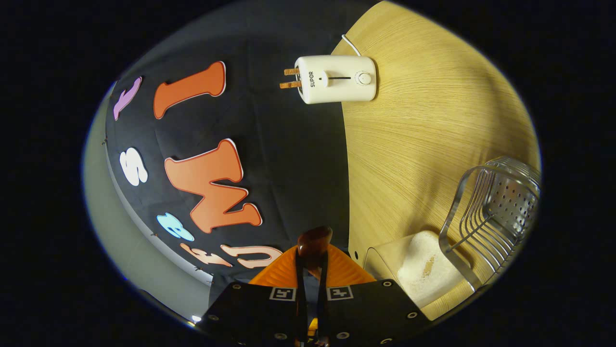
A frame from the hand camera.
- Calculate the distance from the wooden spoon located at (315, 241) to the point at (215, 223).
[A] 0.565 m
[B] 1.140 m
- A
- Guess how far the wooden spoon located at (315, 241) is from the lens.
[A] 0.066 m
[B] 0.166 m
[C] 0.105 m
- C
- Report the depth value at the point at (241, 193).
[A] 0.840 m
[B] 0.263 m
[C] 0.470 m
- C
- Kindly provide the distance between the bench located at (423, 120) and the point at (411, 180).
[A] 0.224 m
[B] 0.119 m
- B
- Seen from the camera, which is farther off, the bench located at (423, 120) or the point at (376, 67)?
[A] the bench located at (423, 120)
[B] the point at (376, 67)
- B
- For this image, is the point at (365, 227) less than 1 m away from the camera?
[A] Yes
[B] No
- A
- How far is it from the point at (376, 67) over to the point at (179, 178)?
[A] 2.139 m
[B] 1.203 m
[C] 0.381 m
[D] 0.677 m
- D
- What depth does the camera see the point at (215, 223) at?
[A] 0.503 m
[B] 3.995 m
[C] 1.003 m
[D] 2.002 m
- A
